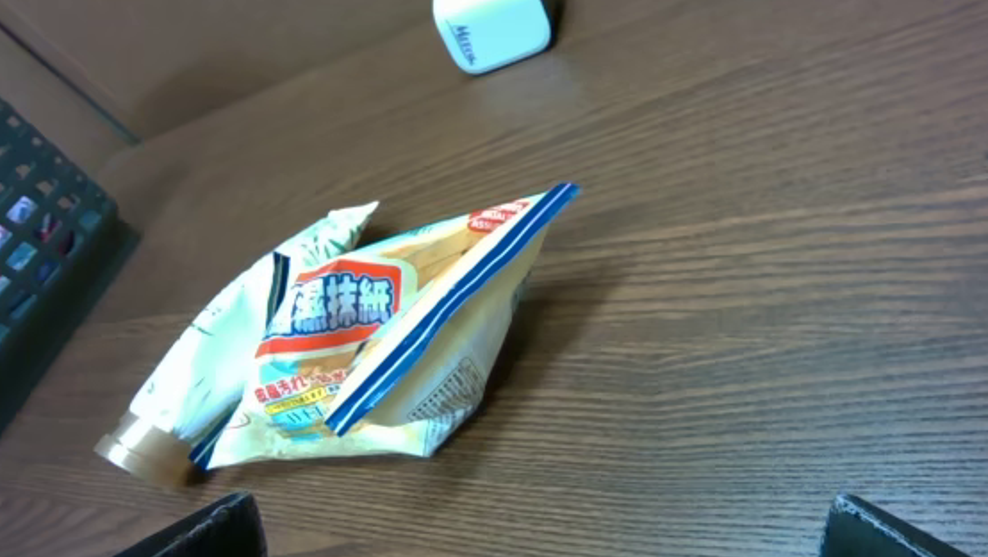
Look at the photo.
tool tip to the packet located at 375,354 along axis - 12 centimeters.
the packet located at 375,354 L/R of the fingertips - Left.
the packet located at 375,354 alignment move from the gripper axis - Left: 6 centimeters, then down: 3 centimeters.
